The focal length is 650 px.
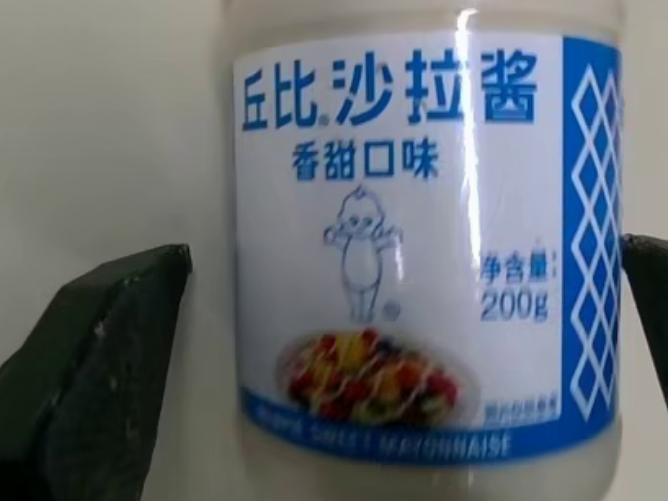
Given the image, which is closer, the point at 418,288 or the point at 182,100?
the point at 418,288

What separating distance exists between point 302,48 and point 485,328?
1.54 inches

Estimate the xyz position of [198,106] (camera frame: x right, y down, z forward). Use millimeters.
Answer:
(-23, -24, 107)

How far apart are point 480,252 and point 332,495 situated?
35mm

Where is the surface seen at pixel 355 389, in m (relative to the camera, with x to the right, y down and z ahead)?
(0.003, 0.016, 0.077)

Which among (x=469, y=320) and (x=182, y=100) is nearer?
(x=469, y=320)

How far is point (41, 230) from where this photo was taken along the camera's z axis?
9.6 centimetres

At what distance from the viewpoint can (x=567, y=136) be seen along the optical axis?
0.249ft

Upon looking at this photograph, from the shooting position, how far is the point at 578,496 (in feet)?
0.28

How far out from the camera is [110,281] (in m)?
0.08

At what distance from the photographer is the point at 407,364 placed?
0.248ft

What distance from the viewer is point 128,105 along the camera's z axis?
0.330ft

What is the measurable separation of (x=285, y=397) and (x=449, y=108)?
0.135 ft

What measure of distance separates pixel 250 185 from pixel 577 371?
0.05m

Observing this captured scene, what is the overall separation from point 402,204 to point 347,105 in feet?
0.04

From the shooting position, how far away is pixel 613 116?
0.273ft

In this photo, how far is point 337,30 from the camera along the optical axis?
0.07 m

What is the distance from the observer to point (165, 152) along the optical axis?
0.10 meters

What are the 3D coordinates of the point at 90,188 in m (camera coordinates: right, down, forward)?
(-0.037, -0.010, 0.099)
